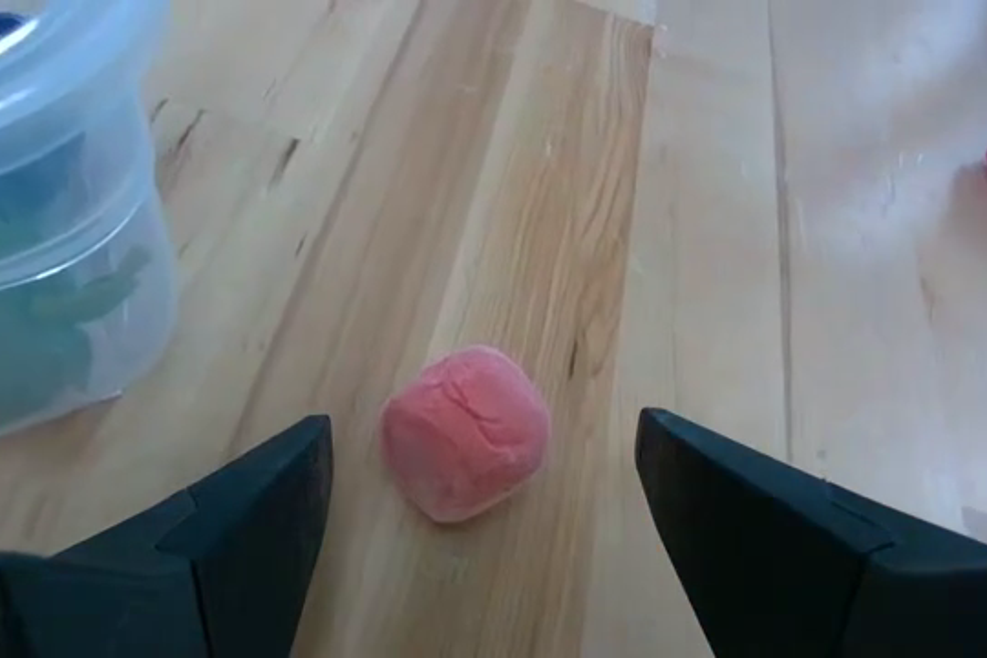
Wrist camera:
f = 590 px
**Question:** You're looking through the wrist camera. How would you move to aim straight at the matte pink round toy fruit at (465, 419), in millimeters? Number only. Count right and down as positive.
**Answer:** (-3, -5)

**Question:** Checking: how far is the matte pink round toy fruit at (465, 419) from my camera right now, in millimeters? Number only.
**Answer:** 106

